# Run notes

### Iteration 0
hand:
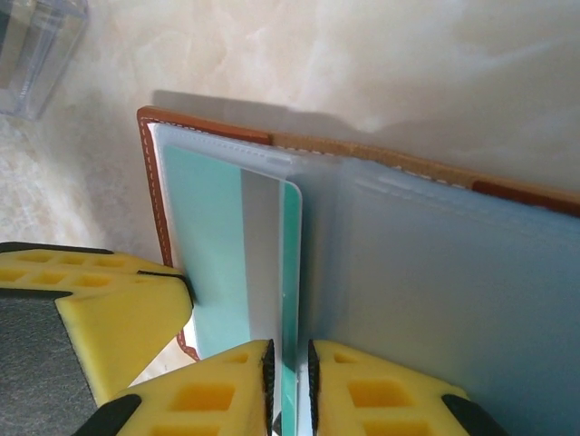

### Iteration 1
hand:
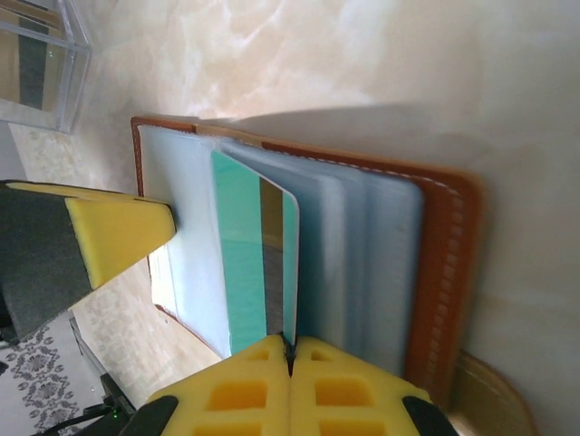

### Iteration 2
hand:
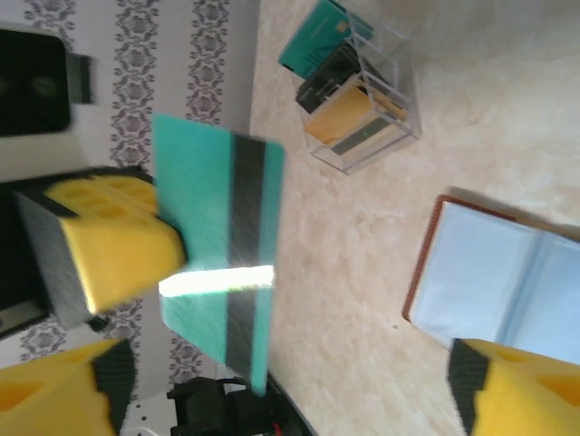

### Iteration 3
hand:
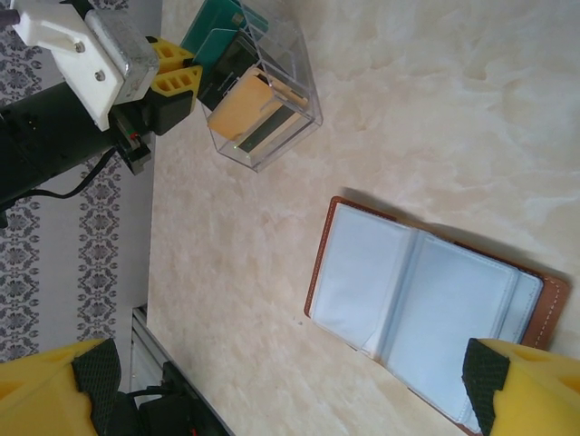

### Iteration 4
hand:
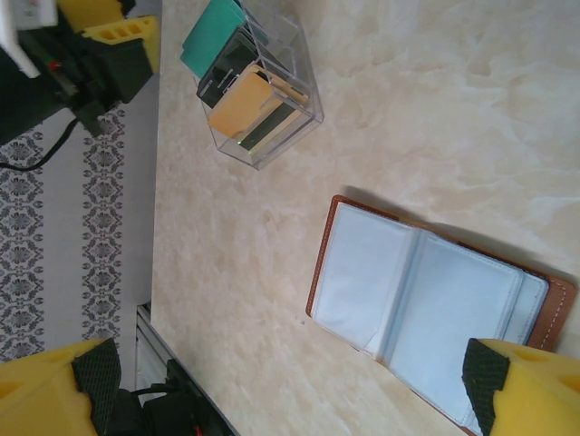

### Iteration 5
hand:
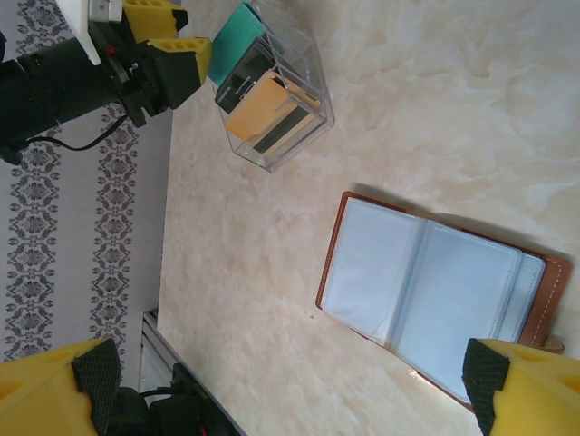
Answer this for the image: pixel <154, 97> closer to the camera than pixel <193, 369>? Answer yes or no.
Yes.
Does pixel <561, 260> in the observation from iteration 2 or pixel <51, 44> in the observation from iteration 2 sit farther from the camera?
I think pixel <561, 260> in the observation from iteration 2.
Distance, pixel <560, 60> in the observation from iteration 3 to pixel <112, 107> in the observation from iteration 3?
It's about 271 millimeters.
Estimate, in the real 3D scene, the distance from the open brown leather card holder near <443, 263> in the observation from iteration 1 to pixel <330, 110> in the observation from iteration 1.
I get 44 millimeters.
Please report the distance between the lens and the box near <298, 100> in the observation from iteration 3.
Roughly 304 millimeters.
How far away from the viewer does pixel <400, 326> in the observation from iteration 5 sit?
Roughly 245 millimeters from the viewpoint.
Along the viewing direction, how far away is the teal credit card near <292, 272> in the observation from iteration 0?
Depth: 86 millimeters.
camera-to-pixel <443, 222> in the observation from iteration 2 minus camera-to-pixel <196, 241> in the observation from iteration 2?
The gap is 132 millimeters.
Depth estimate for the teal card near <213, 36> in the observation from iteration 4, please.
The depth is 313 millimeters.
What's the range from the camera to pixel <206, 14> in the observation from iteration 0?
It's 90 millimeters away.
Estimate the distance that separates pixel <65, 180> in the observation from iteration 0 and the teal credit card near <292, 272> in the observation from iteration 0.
Best guess: 172 millimeters.
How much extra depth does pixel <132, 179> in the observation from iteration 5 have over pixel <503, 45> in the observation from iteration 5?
Estimated 510 millimeters.
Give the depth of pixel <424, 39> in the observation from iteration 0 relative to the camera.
Approximately 60 millimeters.
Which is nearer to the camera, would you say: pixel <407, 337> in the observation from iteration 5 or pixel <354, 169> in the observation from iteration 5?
Pixel <407, 337> in the observation from iteration 5 is the nearer one.
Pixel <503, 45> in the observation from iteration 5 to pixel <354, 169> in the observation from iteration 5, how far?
I get 130 millimeters.
